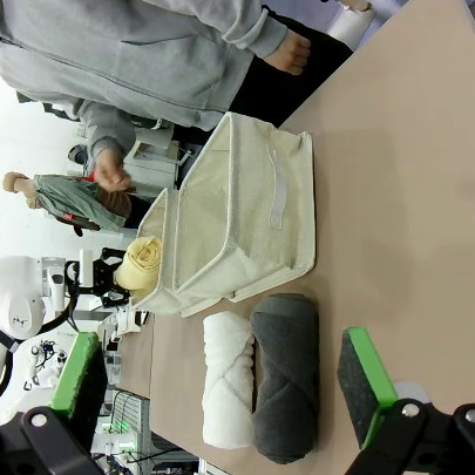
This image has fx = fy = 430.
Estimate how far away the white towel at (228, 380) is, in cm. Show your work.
Physical size: about 7.3 cm
Edges: (206, 380), (253, 380)
Apparent size = 253 - 206 = 47 px
Depth = focal length * physical size / apparent size = 430 * 7.3 / 47 = 66.8 cm
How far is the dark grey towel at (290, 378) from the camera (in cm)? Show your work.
Physical size: about 6.8 cm
Edges: (262, 379), (317, 378)
Apparent size = sqrt((317 - 262)^2 + (379 - 378)^2) = 55 px
Depth = focal length * physical size / apparent size = 430 * 6.8 / 55 = 53.2 cm
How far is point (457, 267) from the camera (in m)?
0.348
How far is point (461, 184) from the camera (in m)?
0.358
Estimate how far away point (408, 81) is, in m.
0.443
